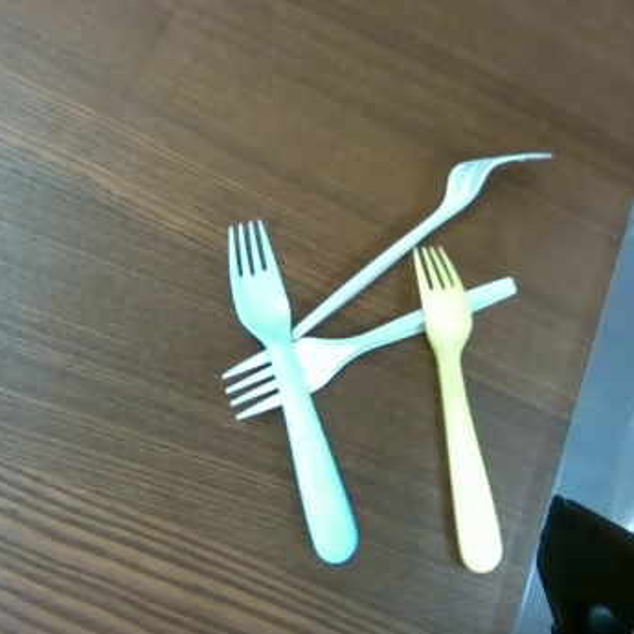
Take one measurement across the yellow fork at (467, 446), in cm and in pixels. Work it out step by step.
True span ≈ 15.8 cm
Edge pixels: (436, 248), (487, 571)
Span in pixels = √((487 − 436)² + (571 − 248)²) = 327 px
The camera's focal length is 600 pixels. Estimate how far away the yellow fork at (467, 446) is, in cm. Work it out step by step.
Distance = focal length × true span ÷ span in pixels = 600 × 15.8 ÷ 327 = 29.0 cm
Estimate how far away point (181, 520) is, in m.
0.259
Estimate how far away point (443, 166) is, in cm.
31.3
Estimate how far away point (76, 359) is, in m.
0.258
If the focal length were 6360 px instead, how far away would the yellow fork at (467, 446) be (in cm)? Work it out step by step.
Distance = focal length × true span ÷ span in pixels = 6360 × 15.8 ÷ 327 = 307.3 cm
